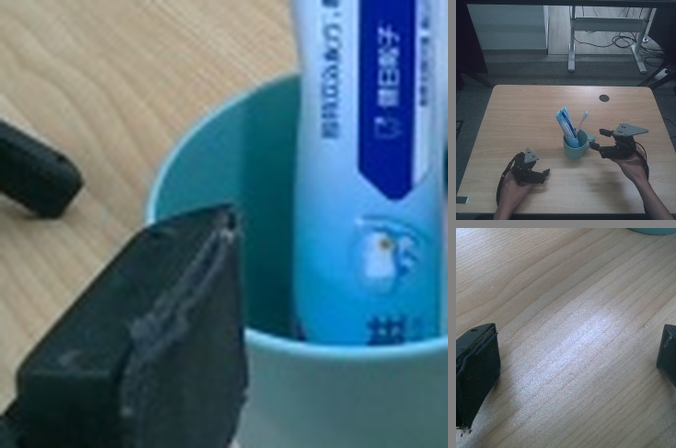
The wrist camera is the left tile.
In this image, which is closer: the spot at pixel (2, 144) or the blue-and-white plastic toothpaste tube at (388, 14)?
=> The blue-and-white plastic toothpaste tube at (388, 14).
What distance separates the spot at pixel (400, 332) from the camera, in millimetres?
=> 173 mm.
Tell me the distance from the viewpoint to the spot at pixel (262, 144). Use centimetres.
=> 20.3 cm.
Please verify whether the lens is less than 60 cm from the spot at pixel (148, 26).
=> Yep.
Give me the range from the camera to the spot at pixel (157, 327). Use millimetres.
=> 78 mm.
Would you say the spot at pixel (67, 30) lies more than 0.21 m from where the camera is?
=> Yep.
